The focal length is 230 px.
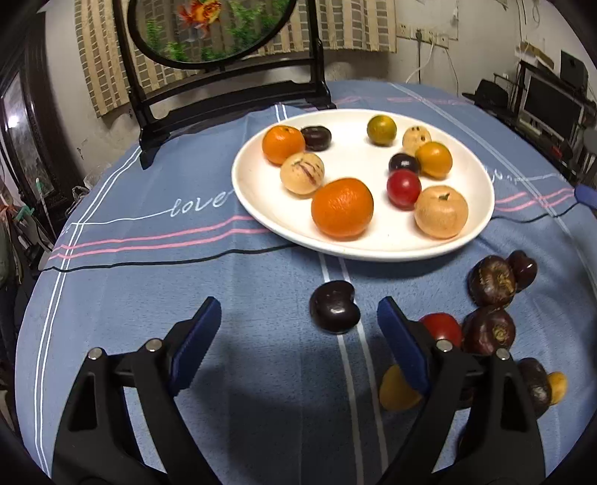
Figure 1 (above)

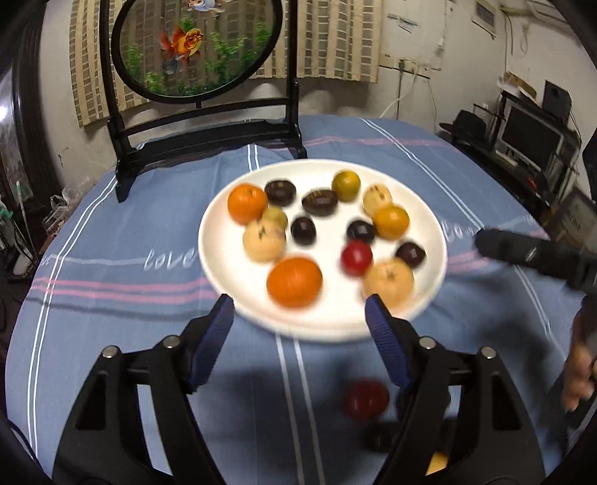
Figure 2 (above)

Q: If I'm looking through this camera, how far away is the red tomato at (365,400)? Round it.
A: It's roughly 11 centimeters from the lens.
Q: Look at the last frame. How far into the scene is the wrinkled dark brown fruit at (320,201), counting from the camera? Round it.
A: I'd estimate 26 centimeters.
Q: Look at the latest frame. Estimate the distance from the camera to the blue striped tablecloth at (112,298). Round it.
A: About 17 centimeters.
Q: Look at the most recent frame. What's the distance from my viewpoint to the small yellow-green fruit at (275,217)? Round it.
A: 23 centimeters from the camera.
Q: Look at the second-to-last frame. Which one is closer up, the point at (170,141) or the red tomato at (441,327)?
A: Looks like the red tomato at (441,327).
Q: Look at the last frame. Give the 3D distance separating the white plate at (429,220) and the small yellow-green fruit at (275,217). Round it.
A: About 17 centimeters.
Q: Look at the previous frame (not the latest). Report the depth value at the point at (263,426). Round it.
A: Around 9 centimeters.
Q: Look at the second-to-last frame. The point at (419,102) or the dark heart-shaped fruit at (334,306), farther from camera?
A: The point at (419,102) is deeper.
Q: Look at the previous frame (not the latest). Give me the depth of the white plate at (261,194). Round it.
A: Around 20 centimeters.
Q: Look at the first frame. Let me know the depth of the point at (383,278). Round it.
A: That's 15 centimeters.
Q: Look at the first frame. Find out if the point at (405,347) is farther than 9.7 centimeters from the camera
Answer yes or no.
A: No
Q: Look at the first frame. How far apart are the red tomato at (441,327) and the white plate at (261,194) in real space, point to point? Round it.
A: Close to 17 centimeters.
